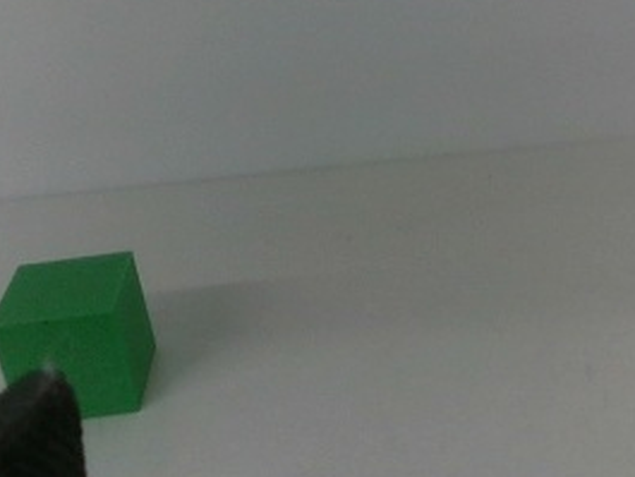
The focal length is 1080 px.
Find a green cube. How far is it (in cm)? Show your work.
Pixel: (73, 336)
Edge pixels: (61, 259), (82, 414)
Apparent size = √((82 - 61)² + (414 - 259)²) = 156 px
Real size ≈ 6.8 cm
Distance = focal length · real size / apparent size = 1080 · 6.8 / 156 = 47.1 cm
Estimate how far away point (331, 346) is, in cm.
47.6
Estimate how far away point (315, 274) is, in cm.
53.2
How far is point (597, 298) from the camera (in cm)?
48.3
